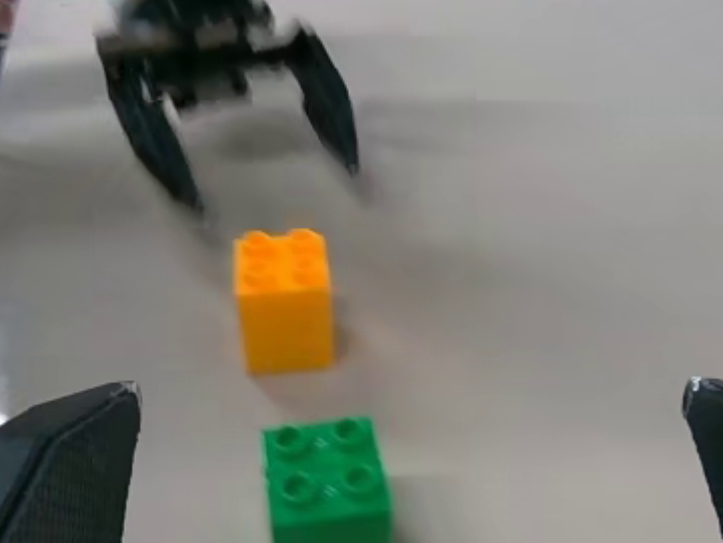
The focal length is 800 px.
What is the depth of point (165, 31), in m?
0.327
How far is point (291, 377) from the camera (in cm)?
27.4
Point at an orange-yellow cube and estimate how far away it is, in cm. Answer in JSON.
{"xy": [279, 269], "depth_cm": 26.1}
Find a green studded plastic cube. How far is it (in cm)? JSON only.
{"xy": [323, 469], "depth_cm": 20.1}
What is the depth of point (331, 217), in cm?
34.5
